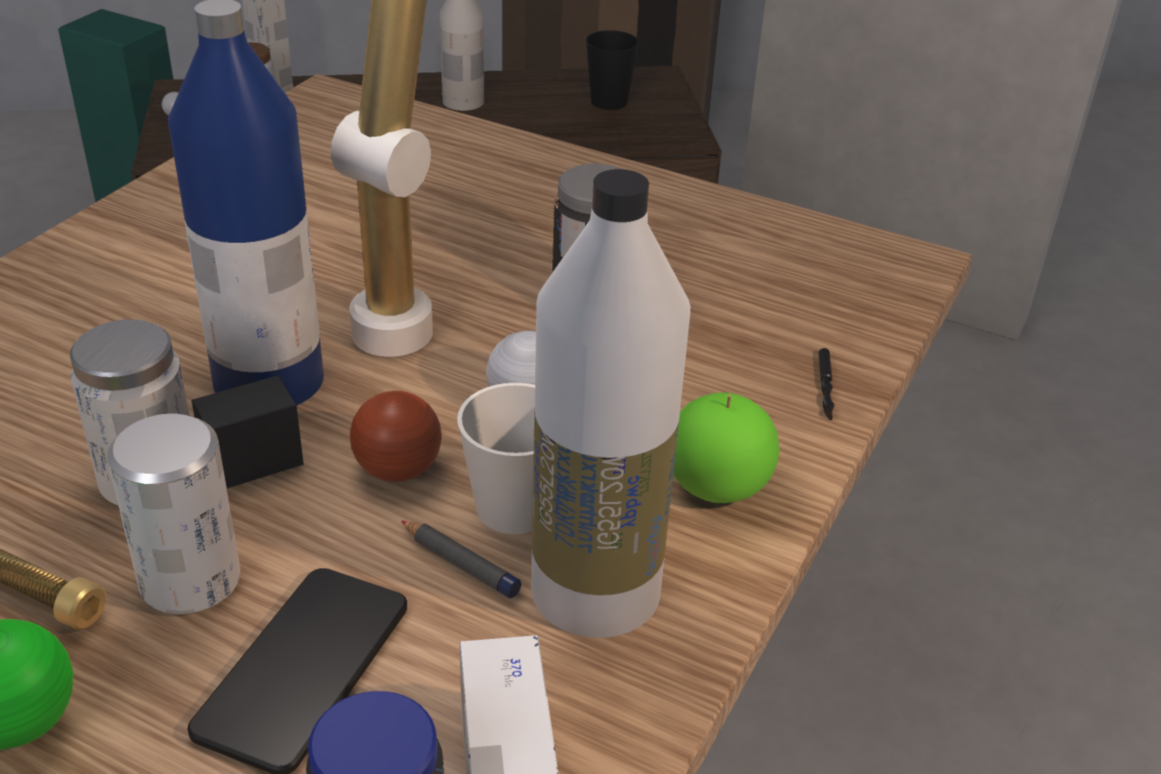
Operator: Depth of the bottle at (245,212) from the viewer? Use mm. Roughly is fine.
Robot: Around 915 mm.
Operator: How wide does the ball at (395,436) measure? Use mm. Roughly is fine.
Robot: Around 65 mm.
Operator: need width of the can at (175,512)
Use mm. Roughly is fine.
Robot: Around 64 mm.
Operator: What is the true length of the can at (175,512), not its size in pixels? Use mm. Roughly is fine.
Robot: Around 132 mm.
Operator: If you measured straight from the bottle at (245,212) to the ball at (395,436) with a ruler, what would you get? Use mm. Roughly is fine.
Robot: Around 189 mm.
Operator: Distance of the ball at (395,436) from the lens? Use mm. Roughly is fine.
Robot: Around 922 mm.
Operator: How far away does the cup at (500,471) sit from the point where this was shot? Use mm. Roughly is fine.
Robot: Around 878 mm.
